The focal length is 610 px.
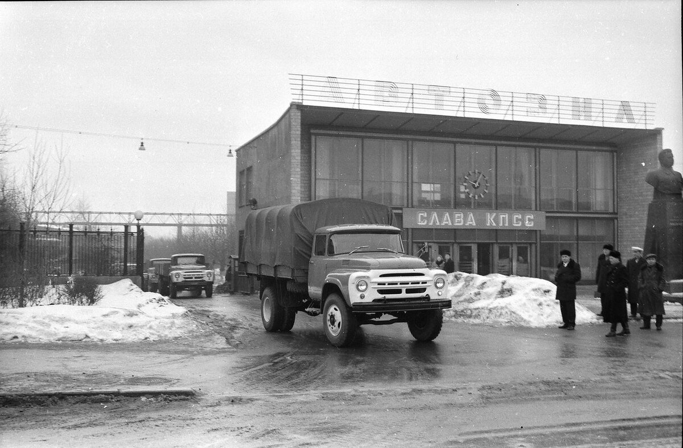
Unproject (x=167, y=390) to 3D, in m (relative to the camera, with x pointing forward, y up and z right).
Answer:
(7.84, -2.12, -2.22)

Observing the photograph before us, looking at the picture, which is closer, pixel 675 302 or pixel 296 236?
pixel 296 236

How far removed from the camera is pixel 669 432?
19.7 feet

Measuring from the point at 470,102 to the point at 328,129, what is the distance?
782 centimetres

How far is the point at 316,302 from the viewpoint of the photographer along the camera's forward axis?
1383 centimetres

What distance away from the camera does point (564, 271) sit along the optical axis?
49.2 ft

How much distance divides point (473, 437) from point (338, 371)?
3.87m

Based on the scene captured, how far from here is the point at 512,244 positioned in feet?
113

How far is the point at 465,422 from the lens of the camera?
6.55 m

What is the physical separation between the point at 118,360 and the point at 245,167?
2801cm

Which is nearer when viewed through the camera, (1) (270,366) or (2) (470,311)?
(1) (270,366)

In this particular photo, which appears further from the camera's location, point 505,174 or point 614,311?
point 505,174

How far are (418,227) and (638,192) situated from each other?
45.7 ft

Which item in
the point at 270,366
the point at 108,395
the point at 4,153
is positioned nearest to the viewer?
the point at 108,395

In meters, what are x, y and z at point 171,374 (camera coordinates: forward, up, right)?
(9.20, -2.26, -2.55)

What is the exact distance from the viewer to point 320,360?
34.8 feet

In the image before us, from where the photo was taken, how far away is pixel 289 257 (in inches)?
543

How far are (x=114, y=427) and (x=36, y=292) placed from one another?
42.6ft

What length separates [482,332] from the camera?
14.5 metres

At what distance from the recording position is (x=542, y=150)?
3559 centimetres

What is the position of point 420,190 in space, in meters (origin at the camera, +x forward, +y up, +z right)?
(33.09, 1.83, 4.28)

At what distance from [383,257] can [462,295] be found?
24.7 ft

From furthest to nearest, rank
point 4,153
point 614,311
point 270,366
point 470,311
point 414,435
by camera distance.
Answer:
point 4,153 > point 470,311 > point 614,311 > point 270,366 > point 414,435
